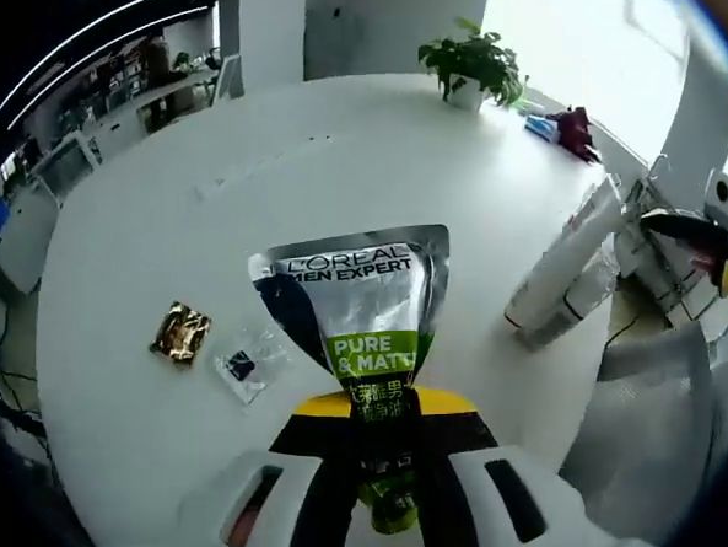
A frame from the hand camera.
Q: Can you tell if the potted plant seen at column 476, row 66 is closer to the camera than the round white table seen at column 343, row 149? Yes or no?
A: No.
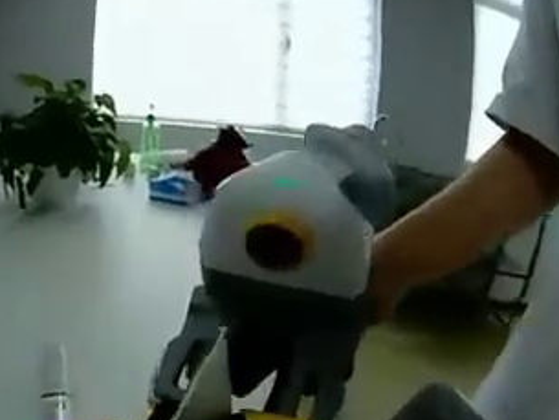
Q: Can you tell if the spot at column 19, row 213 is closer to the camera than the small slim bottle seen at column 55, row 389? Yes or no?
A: No.
